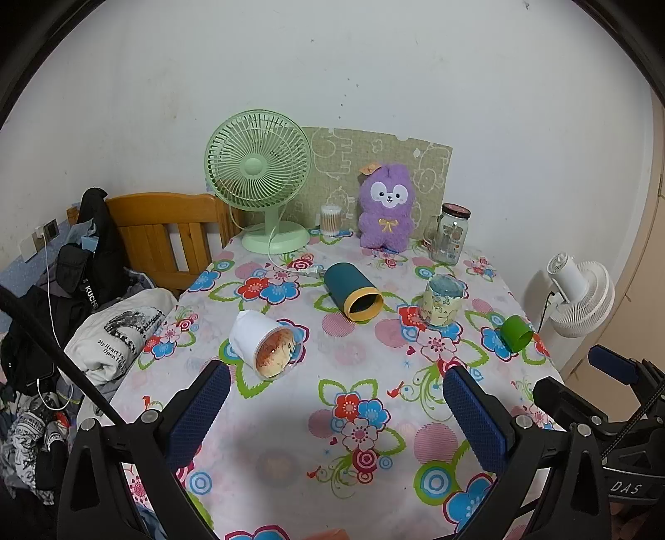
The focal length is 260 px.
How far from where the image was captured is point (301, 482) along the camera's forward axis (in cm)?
20.7

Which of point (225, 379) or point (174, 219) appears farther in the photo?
point (174, 219)

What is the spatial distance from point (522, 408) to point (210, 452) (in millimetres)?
415

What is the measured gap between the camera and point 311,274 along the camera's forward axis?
0.514m

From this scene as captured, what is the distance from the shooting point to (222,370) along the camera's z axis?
0.103m

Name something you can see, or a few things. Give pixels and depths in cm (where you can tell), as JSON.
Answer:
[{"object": "dark lid", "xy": [456, 210], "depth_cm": 52.2}, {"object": "floral-print tablecloth", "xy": [374, 415], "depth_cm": 27.9}, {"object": "mint-green desk fan", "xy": [259, 178], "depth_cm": 44.1}, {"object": "small green plastic cup", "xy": [515, 332], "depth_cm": 35.0}, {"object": "white fan", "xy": [580, 290]}, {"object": "pale cartoon-printed cup", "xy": [442, 301], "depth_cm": 38.1}]

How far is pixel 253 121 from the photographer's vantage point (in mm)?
385

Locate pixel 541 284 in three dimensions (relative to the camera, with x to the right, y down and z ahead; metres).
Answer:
(0.794, -0.020, 0.746)

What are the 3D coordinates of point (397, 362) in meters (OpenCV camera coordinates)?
(0.090, 0.104, 0.349)

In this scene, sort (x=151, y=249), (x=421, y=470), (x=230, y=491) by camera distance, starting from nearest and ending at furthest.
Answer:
(x=230, y=491) < (x=421, y=470) < (x=151, y=249)

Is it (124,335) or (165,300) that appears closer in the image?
(124,335)

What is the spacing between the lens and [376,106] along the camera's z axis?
0.514 m

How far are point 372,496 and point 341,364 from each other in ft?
0.606

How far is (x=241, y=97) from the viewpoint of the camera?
50.3cm

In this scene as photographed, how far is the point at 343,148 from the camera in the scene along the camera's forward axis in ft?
1.937

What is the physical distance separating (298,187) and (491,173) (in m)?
0.543

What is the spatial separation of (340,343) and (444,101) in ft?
2.088

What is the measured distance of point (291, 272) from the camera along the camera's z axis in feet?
1.717
